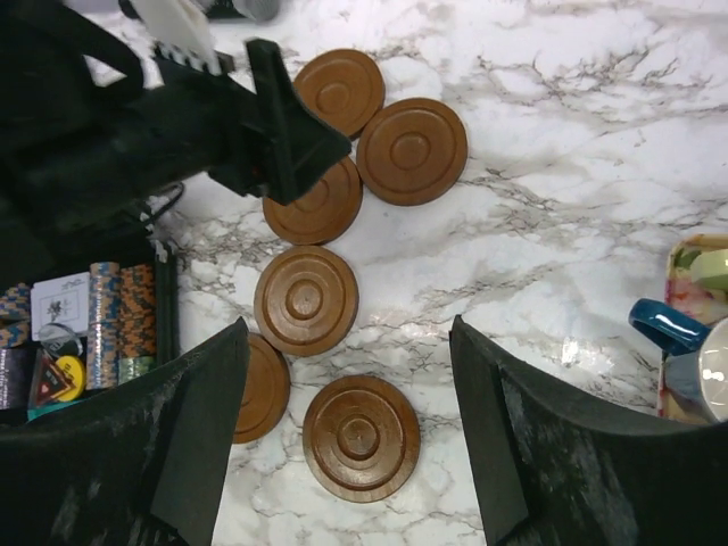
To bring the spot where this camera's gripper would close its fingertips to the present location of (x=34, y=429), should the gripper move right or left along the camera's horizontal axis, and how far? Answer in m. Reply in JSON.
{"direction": "left", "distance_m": 0.046}

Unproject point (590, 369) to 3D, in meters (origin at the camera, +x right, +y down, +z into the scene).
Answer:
(0.182, 0.076, 0.361)

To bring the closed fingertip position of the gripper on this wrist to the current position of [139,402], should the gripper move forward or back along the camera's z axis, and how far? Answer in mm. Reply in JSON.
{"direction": "back", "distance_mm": 65}

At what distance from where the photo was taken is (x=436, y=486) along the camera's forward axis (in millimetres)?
380

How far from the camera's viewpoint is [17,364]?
0.51 meters

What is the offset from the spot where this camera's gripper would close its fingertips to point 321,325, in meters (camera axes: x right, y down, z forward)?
(-0.038, 0.029, 0.281)

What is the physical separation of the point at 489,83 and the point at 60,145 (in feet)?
1.21

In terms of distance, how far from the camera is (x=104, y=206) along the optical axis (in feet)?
0.79

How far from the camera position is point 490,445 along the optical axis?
0.344ft

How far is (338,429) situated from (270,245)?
7.91 inches

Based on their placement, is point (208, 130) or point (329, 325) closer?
point (208, 130)

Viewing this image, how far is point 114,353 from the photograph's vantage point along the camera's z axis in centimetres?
46.5

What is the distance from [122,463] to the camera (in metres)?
0.07

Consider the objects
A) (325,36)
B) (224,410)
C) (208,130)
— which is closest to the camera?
(224,410)

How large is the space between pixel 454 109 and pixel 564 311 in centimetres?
21.9

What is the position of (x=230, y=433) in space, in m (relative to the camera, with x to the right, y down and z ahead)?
(-0.040, 0.047, 0.131)

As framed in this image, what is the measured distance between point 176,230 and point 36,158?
31.2 cm

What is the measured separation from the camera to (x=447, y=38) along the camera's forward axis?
45.7 cm

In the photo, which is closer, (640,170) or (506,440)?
(506,440)

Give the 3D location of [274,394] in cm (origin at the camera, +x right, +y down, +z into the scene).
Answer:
(-8.9, 11.4, 43.0)

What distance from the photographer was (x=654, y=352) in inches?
13.73

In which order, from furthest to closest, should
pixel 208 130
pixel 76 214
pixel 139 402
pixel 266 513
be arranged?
pixel 266 513 → pixel 208 130 → pixel 76 214 → pixel 139 402

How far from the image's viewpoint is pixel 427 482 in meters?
0.38

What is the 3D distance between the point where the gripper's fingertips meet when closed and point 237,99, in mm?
179

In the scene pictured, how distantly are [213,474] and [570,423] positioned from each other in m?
0.09

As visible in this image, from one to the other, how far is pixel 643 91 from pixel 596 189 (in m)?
0.10

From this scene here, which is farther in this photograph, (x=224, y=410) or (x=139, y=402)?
(x=224, y=410)
